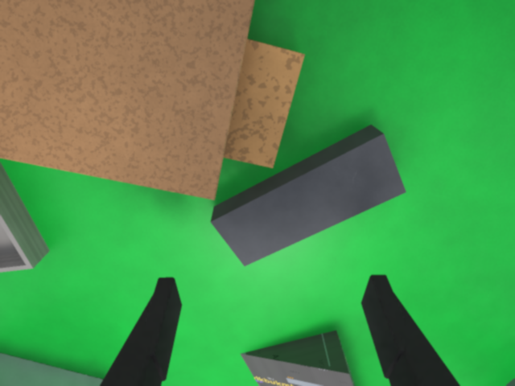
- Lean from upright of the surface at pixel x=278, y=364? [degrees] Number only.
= 67
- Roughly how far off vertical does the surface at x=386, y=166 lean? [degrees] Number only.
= 90
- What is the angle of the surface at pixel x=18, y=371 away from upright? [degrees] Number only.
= 0
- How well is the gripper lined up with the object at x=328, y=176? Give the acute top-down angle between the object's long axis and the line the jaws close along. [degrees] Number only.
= 29
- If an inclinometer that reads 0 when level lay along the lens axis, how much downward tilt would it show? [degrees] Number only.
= 63
